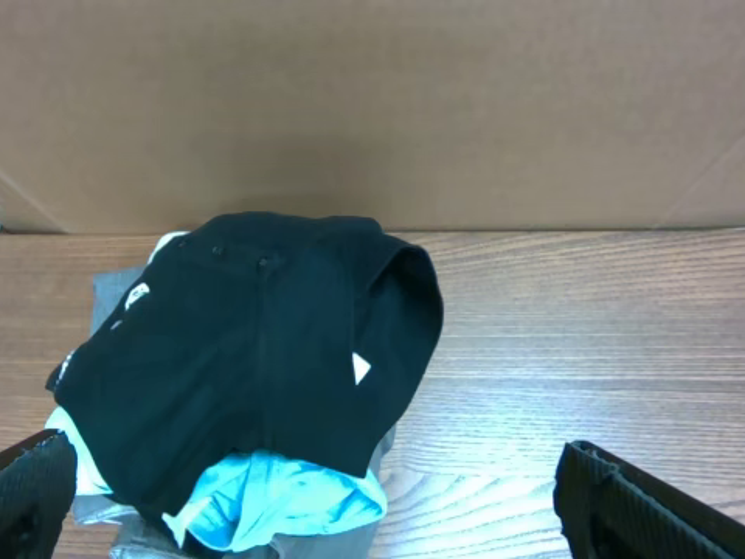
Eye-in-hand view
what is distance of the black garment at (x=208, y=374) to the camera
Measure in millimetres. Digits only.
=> 298
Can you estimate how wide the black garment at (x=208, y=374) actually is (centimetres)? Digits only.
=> 24.8
